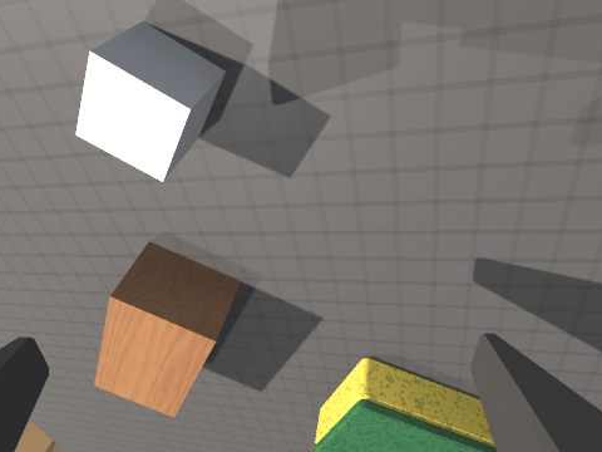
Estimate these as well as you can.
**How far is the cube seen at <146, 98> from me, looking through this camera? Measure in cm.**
12.2 cm.

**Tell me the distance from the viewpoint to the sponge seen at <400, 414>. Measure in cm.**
21.4 cm.

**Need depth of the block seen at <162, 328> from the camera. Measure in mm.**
190 mm.

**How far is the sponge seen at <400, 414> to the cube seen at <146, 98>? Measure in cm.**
18.8 cm.

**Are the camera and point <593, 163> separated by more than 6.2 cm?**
Yes.

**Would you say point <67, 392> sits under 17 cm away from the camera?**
No.

